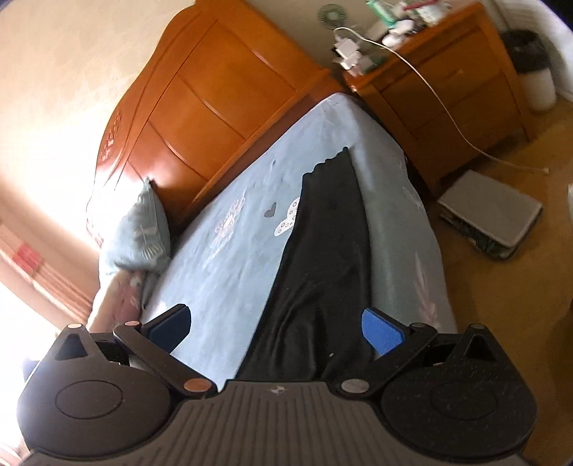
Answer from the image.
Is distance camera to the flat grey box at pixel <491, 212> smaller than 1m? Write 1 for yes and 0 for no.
1

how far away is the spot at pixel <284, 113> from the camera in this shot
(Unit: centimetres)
Approximately 74.9cm

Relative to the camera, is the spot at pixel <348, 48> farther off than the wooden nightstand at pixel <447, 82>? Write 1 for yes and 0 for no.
1

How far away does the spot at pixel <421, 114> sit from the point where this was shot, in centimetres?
Approximately 54.1cm

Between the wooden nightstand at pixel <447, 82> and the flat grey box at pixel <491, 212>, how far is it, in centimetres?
Approximately 34.4cm

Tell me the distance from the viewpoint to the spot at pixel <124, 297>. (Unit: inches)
Approximately 36.7in

